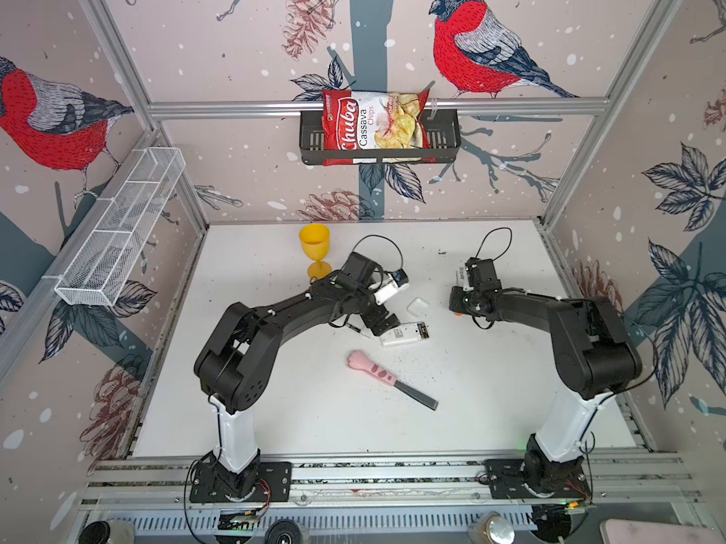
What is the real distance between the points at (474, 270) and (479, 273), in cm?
2.0
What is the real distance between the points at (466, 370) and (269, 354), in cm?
58.3
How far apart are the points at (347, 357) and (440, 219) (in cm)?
61.2
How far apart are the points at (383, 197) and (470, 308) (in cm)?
51.0
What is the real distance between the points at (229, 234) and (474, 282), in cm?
83.0
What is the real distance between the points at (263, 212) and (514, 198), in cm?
85.4
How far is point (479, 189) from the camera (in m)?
1.201
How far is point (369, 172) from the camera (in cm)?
114.4
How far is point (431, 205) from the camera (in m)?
1.226
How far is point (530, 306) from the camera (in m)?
0.635
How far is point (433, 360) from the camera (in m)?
0.919
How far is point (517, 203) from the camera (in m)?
1.232
